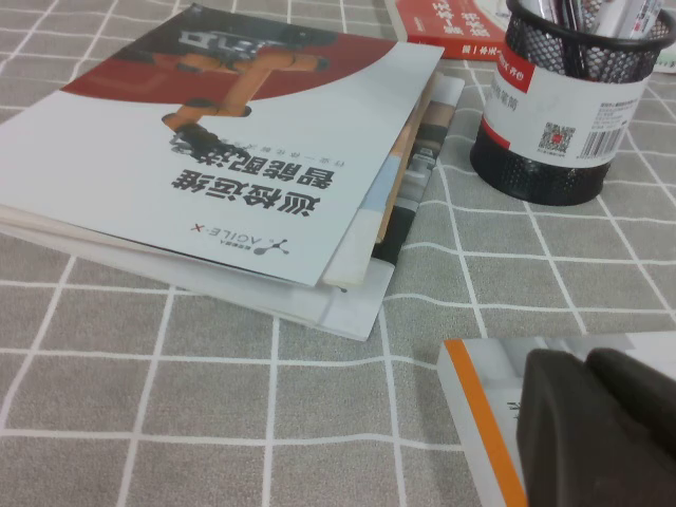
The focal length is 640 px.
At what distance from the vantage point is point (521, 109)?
1.164 feet

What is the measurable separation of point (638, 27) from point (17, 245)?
342mm

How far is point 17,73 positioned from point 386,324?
1.072 ft

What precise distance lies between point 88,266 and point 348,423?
147 mm

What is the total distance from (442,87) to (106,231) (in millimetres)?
283

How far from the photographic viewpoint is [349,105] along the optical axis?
0.413 m

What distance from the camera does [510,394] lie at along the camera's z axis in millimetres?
247

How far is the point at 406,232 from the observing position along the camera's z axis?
0.341 m

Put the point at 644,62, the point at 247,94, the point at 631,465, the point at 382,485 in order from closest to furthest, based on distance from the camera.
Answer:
the point at 631,465 < the point at 382,485 < the point at 644,62 < the point at 247,94

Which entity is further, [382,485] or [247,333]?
[247,333]

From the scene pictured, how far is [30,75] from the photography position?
0.443 meters

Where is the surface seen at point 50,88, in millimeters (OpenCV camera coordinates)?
(-187, -116, 430)

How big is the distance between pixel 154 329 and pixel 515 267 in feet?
0.599

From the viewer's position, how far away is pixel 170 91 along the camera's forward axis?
16.33 inches

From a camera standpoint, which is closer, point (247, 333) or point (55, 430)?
point (55, 430)

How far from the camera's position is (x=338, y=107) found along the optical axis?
410mm

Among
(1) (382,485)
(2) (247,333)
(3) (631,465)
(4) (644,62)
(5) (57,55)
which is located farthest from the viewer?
(5) (57,55)

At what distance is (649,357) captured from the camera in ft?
0.882

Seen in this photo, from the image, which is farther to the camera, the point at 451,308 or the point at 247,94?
the point at 247,94

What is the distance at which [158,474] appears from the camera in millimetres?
228

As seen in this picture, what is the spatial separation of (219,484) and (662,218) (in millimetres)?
300

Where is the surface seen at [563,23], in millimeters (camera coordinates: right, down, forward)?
(124, -127, 343)

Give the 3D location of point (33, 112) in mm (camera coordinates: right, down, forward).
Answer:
(-177, -89, 384)
